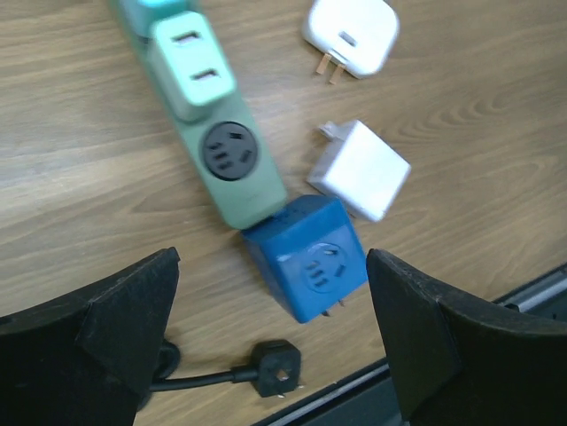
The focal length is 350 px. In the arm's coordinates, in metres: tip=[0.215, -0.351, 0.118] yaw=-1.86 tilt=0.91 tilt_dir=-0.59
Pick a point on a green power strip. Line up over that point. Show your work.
Green power strip: pixel (246, 200)
Going straight down, the gripper lands at: (225, 235)
Error right in the picture ≈ 0.008 m
Error up in the picture ≈ 0.024 m
Picture right, in the arm's axes = (cos(yaw), sin(yaw)) = (cos(-1.86), sin(-1.86)) = (-0.285, -0.958)
Picture up, in the arm's axes = (-sin(yaw), cos(yaw)) = (0.958, -0.285)
Move = error right × picture right + error up × picture up = 0.008 × (-0.285, -0.958) + 0.024 × (0.958, -0.285) = (0.021, -0.015) m
Target = tip + move = (0.215, -0.351) + (0.021, -0.015) = (0.236, -0.366) m
Length of the move = √(0.021² + (-0.015)²) = 0.026 m
Already lined up (within 0.02 m)? 0.026 ≥ 0.02, so no
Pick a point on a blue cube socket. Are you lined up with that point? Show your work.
Blue cube socket: pixel (306, 250)
Going straight down, the gripper lands at: (225, 235)
Error right in the picture ≈ 0.036 m
Error up in the picture ≈ -0.006 m
Picture right, in the arm's axes = (cos(yaw), sin(yaw)) = (cos(-1.86), sin(-1.86)) = (-0.285, -0.958)
Picture up, in the arm's axes = (-sin(yaw), cos(yaw)) = (0.958, -0.285)
Move = error right × picture right + error up × picture up = 0.036 × (-0.285, -0.958) + (-0.006) × (0.958, -0.285) = (-0.016, -0.033) m
Target = tip + move = (0.215, -0.351) + (-0.016, -0.033) = (0.199, -0.384) m
Length of the move = √((-0.016)² + (-0.033)²) = 0.037 m
Lined up (within 0.02 m)? 0.037 ≥ 0.02, so no
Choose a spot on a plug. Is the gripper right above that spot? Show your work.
Plug: pixel (359, 170)
Going straight down, the gripper lands at: (225, 235)
Error right in the picture ≈ 0.090 m
Error up in the picture ≈ 0.045 m
Picture right, in the arm's axes = (cos(yaw), sin(yaw)) = (cos(-1.86), sin(-1.86)) = (-0.285, -0.958)
Picture up, in the arm's axes = (-sin(yaw), cos(yaw)) = (0.958, -0.285)
Move = error right × picture right + error up × picture up = 0.090 × (-0.285, -0.958) + 0.045 × (0.958, -0.285) = (0.017, -0.099) m
Target = tip + move = (0.215, -0.351) + (0.017, -0.099) = (0.232, -0.450) m
Length of the move = √(0.017² + (-0.099)²) = 0.100 m
Lined up (within 0.02 m)? 0.100 ≥ 0.02, so no
